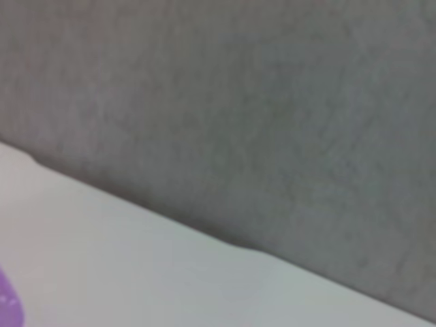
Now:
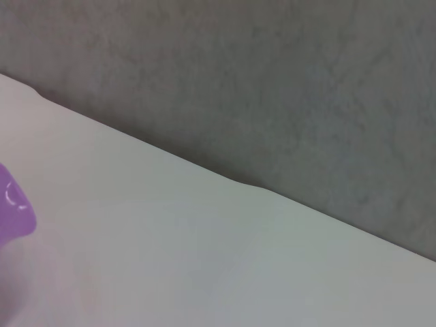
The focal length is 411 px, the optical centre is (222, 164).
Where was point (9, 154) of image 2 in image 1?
[1, 231]
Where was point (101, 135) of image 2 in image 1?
[95, 202]
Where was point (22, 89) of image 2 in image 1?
[17, 157]
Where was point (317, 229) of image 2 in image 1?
[318, 296]
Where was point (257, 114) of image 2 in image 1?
[252, 177]
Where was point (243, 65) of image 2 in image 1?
[236, 130]
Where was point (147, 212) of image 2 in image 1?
[141, 289]
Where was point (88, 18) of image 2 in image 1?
[84, 87]
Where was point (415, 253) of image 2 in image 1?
[419, 317]
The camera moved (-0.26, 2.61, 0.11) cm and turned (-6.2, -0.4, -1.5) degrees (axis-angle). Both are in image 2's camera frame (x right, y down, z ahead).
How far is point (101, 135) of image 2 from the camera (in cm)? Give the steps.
Same point in image 1: (95, 202)
Lens distortion: small
Corrected for the turn = (95, 202) rotated by (6.2, 0.4, 1.5) degrees = (98, 154)
Shift in y = 154 - 135 = 19 px
Pixels from centre = 154 - 164 = -10 px
Depth = (focal length * move down - pixels from centre * move ahead) / shift = (411 * 2.61 - (-10) * 0.11) / 19 = (1072.71 - (-1.1)) / 19 = 1073.81 / 19 = 56.5 cm
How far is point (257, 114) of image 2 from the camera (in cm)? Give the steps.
Same point in image 1: (252, 177)
Lens distortion: small
Corrected for the turn = (252, 177) rotated by (6.2, 0.4, 1.5) degrees = (255, 133)
Shift in y = 133 - 114 = 19 px
Pixels from centre = 133 - 164 = -31 px
Depth = (focal length * move down - pixels from centre * move ahead) / shift = (411 * 2.61 - (-31) * 0.11) / 19 = (1072.71 - (-3.41)) / 19 = 1076.12 / 19 = 56.6 cm
